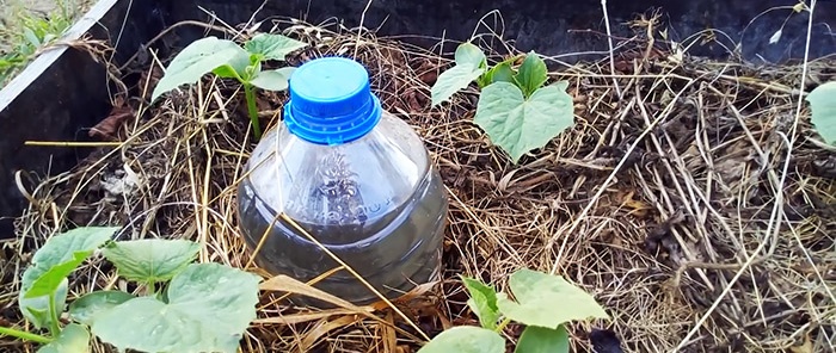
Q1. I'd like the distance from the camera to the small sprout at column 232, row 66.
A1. About 70.4 cm.

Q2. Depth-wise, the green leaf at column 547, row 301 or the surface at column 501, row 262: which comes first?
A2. The green leaf at column 547, row 301.

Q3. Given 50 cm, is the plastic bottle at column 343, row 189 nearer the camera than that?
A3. No.

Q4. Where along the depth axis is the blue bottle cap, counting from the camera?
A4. I'd say 57.1 cm.

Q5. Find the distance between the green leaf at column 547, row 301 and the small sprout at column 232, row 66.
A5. The distance is about 23.5 cm.

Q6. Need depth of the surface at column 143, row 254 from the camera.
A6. Roughly 60.1 cm.

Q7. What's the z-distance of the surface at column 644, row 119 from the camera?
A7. 72.3 cm from the camera.

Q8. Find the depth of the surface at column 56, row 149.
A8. Around 71.6 cm.

